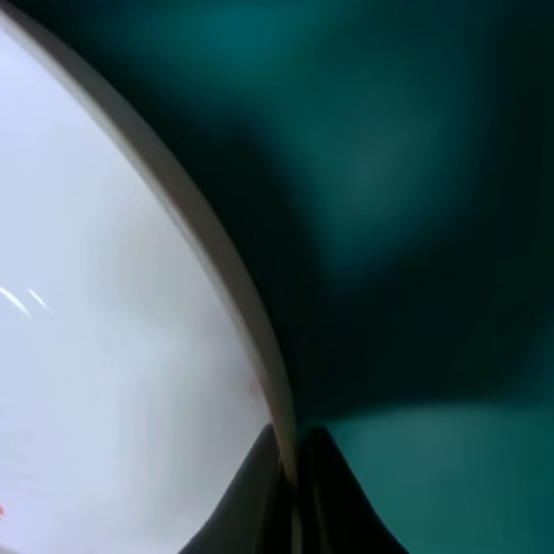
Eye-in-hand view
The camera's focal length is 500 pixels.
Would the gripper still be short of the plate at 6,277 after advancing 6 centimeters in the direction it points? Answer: no
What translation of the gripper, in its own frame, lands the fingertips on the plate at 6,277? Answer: 64 millimeters to the left, 24 millimeters up and 29 millimeters forward.
